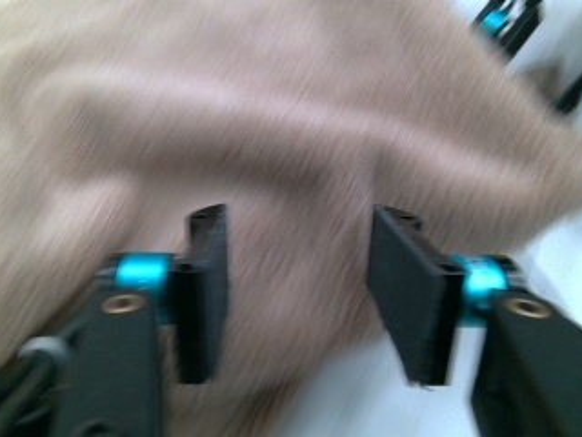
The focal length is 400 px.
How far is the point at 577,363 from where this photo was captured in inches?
2.33

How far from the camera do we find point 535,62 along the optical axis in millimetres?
248

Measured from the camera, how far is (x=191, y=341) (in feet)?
0.248

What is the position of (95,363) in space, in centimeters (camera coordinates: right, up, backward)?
(-2.8, -2.1, -5.5)

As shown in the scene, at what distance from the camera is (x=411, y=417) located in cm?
14.6

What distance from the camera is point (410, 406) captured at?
0.148 meters

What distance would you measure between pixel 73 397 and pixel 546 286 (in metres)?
0.189

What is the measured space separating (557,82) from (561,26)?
0.060 meters

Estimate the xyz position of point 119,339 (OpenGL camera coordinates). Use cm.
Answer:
(-2.7, -1.9, -6.0)

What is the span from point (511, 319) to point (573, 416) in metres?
0.020

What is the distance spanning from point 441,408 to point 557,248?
0.095 m

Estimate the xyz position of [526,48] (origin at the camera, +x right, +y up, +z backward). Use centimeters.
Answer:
(14.6, 10.6, -25.6)

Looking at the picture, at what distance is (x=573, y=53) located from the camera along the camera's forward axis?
9.99 inches

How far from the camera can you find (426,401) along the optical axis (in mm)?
150

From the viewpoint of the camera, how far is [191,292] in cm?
7.5

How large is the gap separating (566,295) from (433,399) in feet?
0.258

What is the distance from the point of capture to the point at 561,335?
0.065 meters
